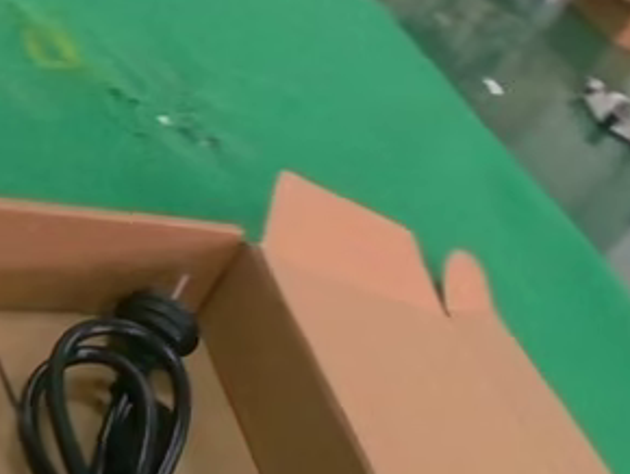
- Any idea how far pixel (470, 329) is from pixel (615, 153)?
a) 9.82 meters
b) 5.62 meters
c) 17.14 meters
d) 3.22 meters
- d
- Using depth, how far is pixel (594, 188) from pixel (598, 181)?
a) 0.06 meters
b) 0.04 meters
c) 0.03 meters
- a
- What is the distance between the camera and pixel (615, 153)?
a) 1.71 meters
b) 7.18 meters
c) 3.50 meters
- c
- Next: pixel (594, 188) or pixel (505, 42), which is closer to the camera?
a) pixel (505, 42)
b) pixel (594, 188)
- b
